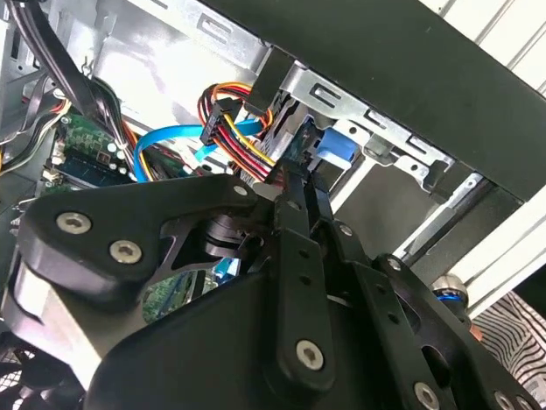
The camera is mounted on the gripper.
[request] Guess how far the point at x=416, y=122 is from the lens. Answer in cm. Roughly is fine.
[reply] 13 centimetres or so.
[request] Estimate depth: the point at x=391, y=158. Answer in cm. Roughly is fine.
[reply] 16 centimetres, roughly.
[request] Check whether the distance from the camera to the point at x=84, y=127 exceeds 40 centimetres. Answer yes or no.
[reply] No.
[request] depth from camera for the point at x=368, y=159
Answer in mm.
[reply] It's about 163 millimetres away.
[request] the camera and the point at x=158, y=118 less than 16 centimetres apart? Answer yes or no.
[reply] No.
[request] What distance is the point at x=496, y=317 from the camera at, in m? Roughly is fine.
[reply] About 0.69 metres from the camera.
